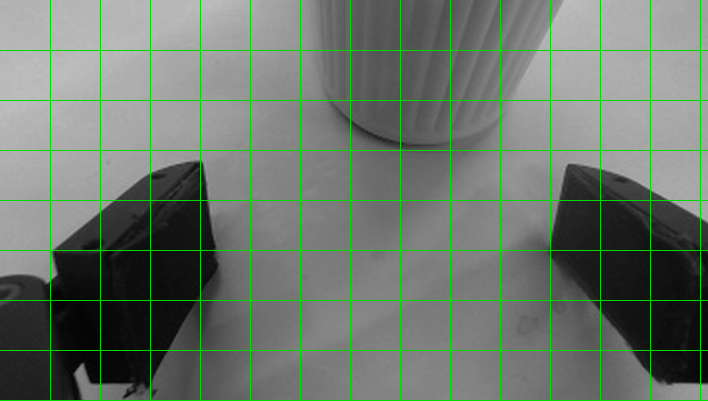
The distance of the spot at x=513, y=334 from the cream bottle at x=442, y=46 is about 6.4 cm.
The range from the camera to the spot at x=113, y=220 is 6.6 cm.
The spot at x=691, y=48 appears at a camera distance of 13.3 cm.
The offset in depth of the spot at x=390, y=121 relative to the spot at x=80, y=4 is -3.0 cm.
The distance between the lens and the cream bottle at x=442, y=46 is 8.5 cm.
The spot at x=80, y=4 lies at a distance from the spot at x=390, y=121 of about 11.2 cm.
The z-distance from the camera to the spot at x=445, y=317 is 9.7 cm.
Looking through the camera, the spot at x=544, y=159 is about 11.5 cm away.
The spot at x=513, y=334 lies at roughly 9.6 cm from the camera.
